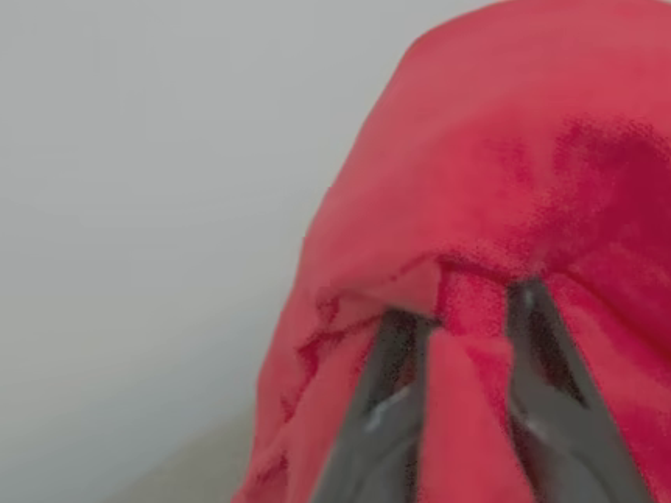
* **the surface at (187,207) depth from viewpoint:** 51 cm
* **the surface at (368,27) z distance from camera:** 48 cm
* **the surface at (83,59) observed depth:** 43 cm
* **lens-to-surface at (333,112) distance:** 51 cm
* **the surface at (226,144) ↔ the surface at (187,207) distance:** 5 cm
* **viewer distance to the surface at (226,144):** 49 cm
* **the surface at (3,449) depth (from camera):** 55 cm
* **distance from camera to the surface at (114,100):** 45 cm
